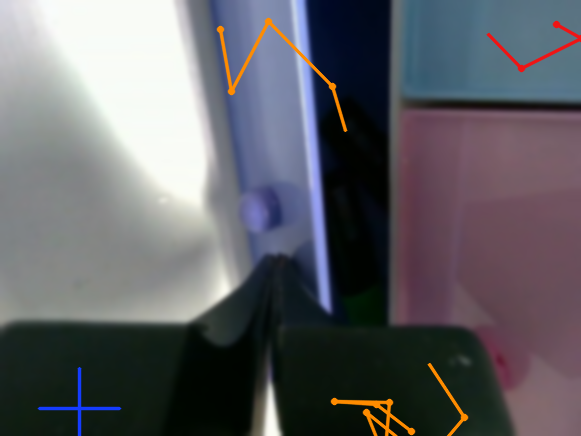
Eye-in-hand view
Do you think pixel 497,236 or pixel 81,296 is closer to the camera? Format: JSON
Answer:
{"result": "pixel 497,236"}
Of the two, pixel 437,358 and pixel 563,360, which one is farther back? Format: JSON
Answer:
{"result": "pixel 563,360"}
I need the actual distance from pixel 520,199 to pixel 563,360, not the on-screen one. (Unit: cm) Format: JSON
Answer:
{"result_cm": 3.7}
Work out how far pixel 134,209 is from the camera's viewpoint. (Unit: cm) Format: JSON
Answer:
{"result_cm": 16.2}
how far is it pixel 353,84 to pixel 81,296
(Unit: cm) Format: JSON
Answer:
{"result_cm": 16.7}
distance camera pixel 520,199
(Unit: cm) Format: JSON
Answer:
{"result_cm": 7.9}
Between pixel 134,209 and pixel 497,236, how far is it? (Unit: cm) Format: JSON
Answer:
{"result_cm": 14.3}
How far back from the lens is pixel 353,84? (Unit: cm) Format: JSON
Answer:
{"result_cm": 18.1}
